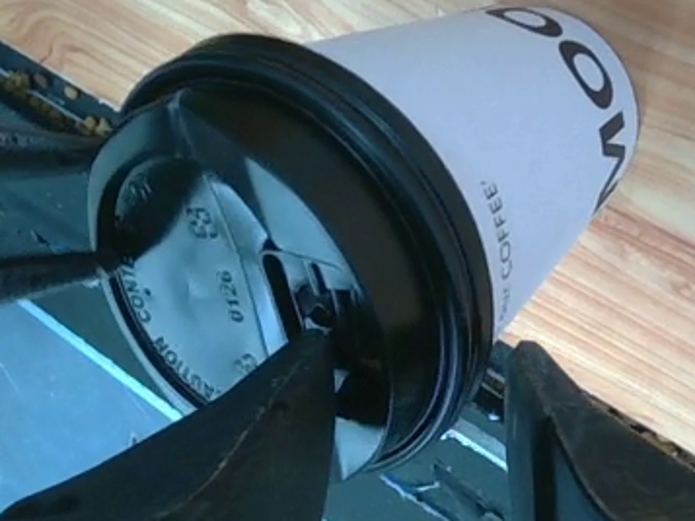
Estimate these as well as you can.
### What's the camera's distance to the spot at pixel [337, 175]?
Around 13.4 cm.

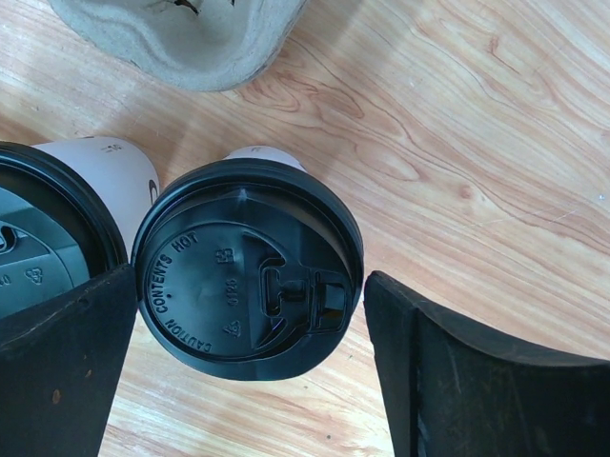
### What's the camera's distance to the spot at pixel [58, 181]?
Around 13.5 cm.

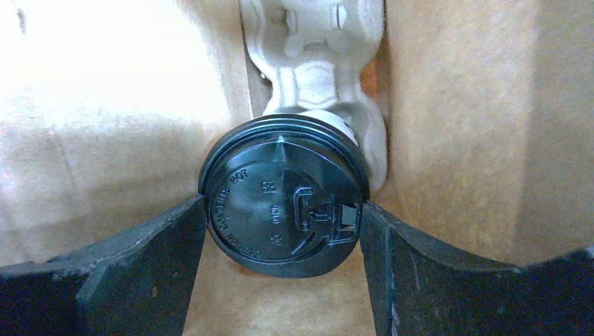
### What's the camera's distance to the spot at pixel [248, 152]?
Around 13.1 cm.

